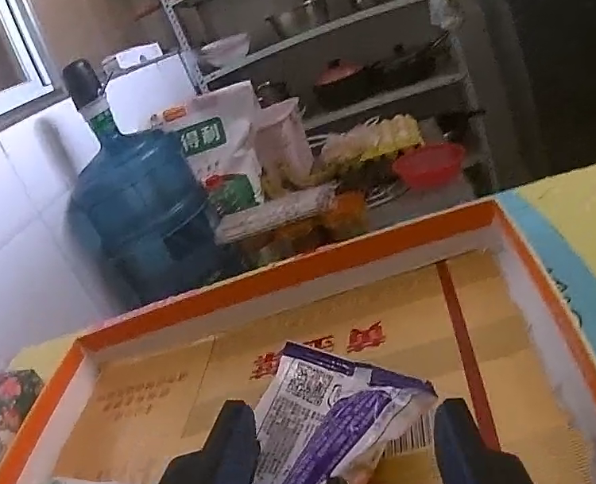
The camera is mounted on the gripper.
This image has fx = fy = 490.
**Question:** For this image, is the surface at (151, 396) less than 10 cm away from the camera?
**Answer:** no

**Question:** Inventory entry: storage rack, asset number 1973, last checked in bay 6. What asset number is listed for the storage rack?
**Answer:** Asset number 1973

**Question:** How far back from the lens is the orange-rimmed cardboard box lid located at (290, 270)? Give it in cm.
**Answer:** Around 28.7 cm.

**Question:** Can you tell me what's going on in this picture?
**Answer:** A gripper with two dark fingers is at a packet in a shallow orange-edged cardboard box, with a large blue water jug and shelves of cookware behind it.

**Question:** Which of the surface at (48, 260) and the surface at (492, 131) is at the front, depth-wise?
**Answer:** The closer one is the surface at (48, 260).

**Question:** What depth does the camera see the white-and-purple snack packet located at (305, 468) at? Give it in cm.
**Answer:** Looks like 14.3 cm.

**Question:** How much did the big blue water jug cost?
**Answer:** The photo can't tell me what the jug cost.

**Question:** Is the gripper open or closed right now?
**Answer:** The gripper is open, with its two dark fingers spread apart.

